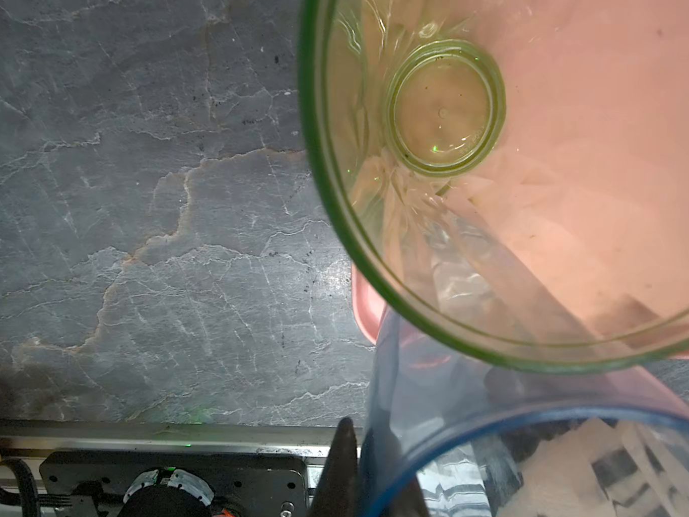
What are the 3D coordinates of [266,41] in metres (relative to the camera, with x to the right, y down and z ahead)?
(-0.039, -0.103, 0.172)

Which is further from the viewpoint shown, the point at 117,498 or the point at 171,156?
the point at 117,498

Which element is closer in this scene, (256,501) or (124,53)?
(124,53)

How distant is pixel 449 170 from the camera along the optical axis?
7.01 inches

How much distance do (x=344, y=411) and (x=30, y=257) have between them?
0.222 m

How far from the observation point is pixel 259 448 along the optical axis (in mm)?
261

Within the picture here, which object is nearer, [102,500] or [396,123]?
[396,123]

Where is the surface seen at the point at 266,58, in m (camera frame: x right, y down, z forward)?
(-0.039, -0.096, 0.174)

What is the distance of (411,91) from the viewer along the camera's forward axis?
0.555 feet

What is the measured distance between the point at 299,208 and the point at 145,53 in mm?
107

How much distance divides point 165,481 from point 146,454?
0.030 metres

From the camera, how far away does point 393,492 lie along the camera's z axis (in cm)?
6.4

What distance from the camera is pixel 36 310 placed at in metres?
0.241

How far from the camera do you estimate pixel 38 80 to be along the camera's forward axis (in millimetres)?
191

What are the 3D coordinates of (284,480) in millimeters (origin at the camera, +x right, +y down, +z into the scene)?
(-45, 159, 270)

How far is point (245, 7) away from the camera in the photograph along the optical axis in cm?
16.8

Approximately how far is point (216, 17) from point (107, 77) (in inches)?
2.65

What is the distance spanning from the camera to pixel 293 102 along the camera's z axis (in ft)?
0.591

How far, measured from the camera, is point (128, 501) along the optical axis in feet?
0.867

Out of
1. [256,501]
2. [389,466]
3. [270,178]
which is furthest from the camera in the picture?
[256,501]

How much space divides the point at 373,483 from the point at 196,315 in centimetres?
19.2

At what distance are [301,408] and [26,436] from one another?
0.212 meters

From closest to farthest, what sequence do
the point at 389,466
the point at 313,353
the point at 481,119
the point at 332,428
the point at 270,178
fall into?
the point at 389,466 < the point at 481,119 < the point at 270,178 < the point at 313,353 < the point at 332,428
